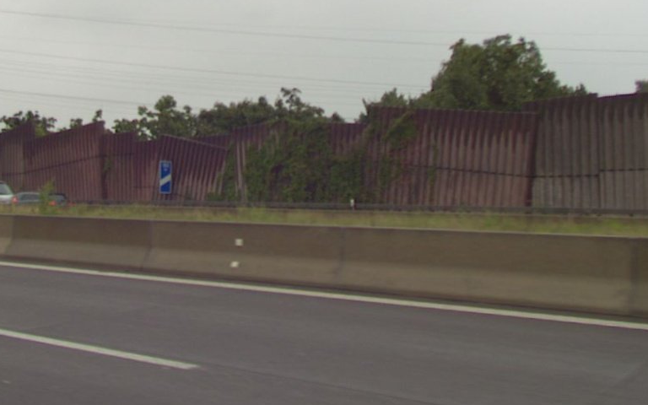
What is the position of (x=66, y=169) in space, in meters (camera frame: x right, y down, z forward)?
(-14.06, -1.75, 44.48)

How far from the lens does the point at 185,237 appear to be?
12.9 m

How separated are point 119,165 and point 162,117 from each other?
1200cm

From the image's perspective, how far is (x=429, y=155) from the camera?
111ft

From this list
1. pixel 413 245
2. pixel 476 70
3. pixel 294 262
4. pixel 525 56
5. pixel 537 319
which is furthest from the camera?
pixel 525 56

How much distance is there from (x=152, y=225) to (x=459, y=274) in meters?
5.08

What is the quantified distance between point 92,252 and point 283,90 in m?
34.6

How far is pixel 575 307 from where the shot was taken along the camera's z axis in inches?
382

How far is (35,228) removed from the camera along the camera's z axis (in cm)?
1471

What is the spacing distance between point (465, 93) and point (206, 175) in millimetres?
12214

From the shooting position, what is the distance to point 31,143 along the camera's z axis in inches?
1811

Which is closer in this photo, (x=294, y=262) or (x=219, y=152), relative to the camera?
(x=294, y=262)

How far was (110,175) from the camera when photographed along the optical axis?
43.1 m

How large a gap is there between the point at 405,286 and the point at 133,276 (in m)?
4.15

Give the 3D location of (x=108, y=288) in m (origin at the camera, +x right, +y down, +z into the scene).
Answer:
(-2.91, 1.13, 11.12)

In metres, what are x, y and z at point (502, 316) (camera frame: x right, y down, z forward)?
(1.88, 1.19, 9.72)

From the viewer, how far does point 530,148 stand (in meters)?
31.9

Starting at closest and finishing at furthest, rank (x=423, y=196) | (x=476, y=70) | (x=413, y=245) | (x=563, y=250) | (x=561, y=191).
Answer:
1. (x=563, y=250)
2. (x=413, y=245)
3. (x=561, y=191)
4. (x=423, y=196)
5. (x=476, y=70)

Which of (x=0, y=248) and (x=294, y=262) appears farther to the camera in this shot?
(x=0, y=248)

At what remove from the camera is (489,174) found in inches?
1284

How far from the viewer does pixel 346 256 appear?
11.5m

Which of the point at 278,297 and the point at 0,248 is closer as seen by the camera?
the point at 278,297

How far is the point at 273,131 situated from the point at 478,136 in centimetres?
915
